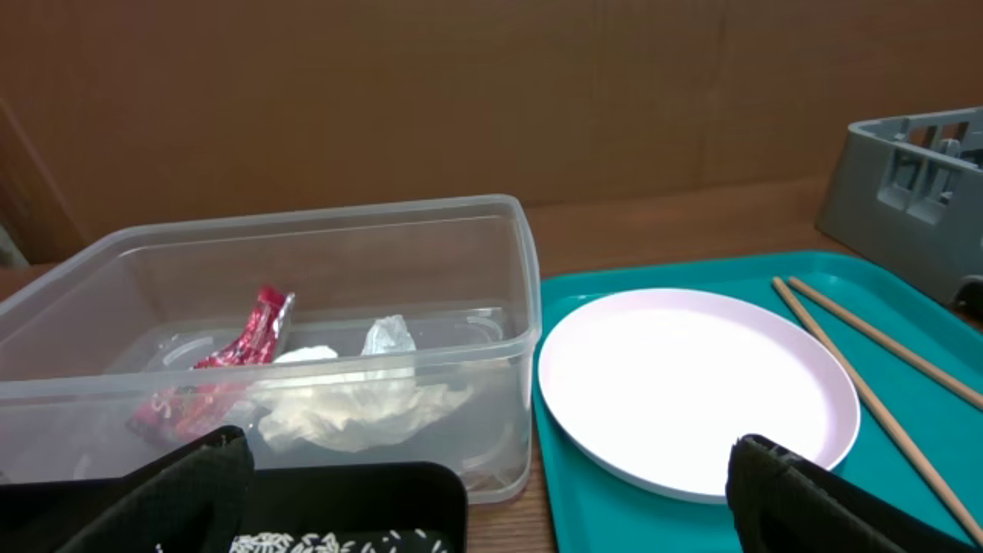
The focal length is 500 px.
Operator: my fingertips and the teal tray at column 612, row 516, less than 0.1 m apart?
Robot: no
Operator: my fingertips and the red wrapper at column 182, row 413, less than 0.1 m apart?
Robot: no
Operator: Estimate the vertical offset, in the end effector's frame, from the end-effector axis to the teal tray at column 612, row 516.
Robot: 0.154 m down
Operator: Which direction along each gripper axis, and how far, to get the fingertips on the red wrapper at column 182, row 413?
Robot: 0.148 m left, 0.090 m down and 0.112 m forward
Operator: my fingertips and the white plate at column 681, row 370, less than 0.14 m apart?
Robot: no
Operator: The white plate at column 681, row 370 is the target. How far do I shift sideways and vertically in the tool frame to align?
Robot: 0.129 m right and 0.134 m down
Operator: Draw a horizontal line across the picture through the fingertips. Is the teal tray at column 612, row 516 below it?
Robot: yes
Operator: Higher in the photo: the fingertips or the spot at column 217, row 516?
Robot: the fingertips
